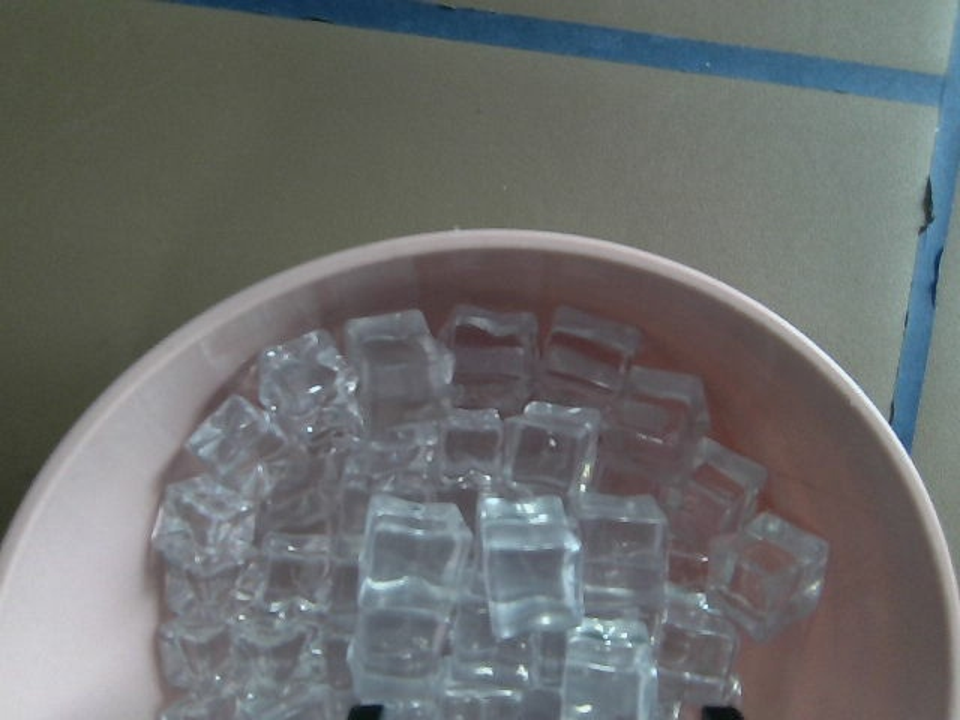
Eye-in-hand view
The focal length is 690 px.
Question: How wide is the ice at column 768, row 569, for grasping purposes? Tell me briefly.
Answer: Approximately 30 mm.

Question: So how far away from us is the ice at column 768, row 569 in this picture? Answer in a sentence.
Answer: I'd estimate 181 mm.

